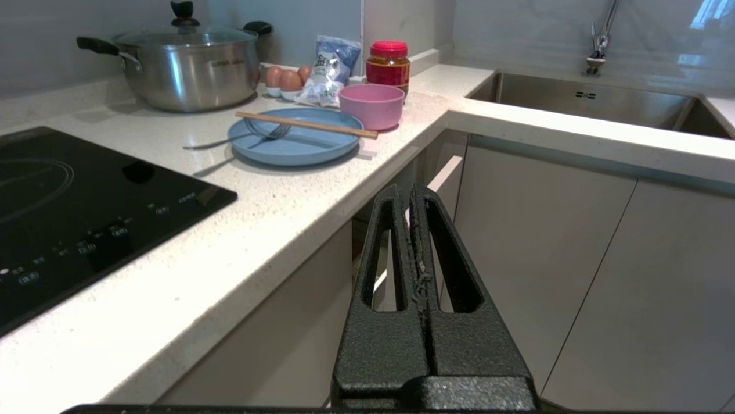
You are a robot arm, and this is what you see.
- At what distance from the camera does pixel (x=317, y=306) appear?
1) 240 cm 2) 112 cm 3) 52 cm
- 3
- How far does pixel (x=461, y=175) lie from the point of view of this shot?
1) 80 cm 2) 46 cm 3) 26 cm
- 1
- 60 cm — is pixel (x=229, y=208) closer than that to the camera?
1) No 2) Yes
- 2
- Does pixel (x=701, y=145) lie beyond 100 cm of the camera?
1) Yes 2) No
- 2
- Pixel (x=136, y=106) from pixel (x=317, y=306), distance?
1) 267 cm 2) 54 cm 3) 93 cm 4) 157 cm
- 2
